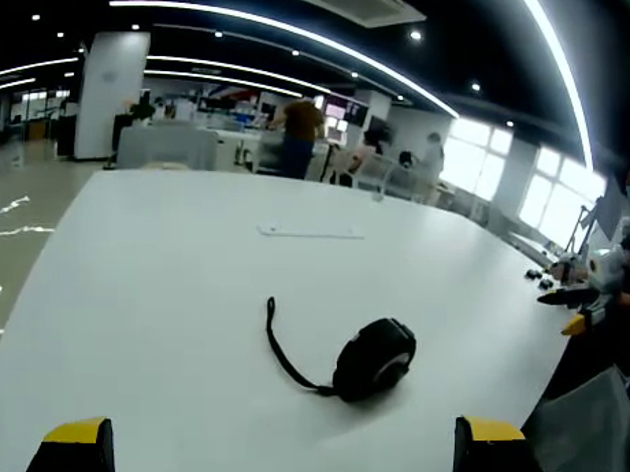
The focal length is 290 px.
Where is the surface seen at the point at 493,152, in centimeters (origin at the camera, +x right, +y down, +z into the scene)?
(362.6, -183.3, 497.9)

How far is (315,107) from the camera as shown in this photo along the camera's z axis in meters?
2.988

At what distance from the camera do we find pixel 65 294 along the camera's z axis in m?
0.276

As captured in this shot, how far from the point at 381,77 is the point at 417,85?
34.35 inches

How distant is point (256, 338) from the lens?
322 millimetres

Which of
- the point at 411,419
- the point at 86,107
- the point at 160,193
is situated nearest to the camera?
the point at 411,419

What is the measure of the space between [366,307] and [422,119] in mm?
7101

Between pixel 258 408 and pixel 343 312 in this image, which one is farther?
pixel 343 312

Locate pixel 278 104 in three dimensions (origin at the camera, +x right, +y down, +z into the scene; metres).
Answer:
(-0.783, -3.058, 6.210)

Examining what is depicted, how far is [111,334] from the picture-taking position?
0.828 feet

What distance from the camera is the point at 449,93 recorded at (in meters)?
5.130

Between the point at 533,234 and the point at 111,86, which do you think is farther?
the point at 533,234

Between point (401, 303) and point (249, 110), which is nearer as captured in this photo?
point (401, 303)

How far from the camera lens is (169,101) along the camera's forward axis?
516.5cm

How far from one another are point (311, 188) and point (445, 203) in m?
4.819

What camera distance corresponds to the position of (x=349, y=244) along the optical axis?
0.706 meters

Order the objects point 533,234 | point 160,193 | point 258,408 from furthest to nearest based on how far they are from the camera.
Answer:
1. point 533,234
2. point 160,193
3. point 258,408

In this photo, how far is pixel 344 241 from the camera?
2.338ft

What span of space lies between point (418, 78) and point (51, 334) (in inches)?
246.04

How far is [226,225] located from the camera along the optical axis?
616 mm

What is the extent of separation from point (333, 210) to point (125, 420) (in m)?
0.868

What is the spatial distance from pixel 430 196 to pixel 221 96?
4.830 meters

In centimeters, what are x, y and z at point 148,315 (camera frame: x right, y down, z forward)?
(-20.1, 9.0, 30.1)
